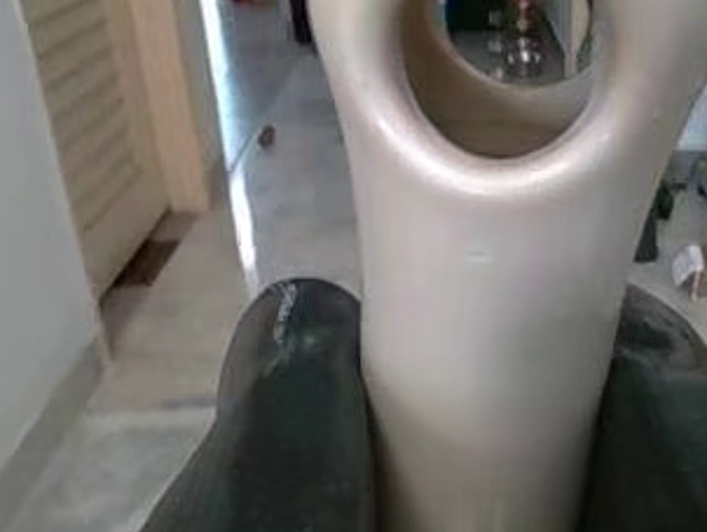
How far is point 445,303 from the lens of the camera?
6.9 cm

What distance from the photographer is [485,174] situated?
0.065m

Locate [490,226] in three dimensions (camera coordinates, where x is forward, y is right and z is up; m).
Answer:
(0.066, 0.009, 0.003)

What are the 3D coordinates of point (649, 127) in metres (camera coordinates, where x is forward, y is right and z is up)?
(0.064, 0.020, 0.009)

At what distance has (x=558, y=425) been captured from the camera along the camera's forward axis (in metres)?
0.076

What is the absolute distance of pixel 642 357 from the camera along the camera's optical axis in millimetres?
83

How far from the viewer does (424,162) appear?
0.066m

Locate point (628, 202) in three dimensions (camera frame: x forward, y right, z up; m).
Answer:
(0.069, 0.020, 0.005)

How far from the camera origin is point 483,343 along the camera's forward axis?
0.228ft

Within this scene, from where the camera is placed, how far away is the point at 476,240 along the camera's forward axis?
6.6cm

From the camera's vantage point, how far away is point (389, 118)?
0.218 ft

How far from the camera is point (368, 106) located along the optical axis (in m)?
0.067
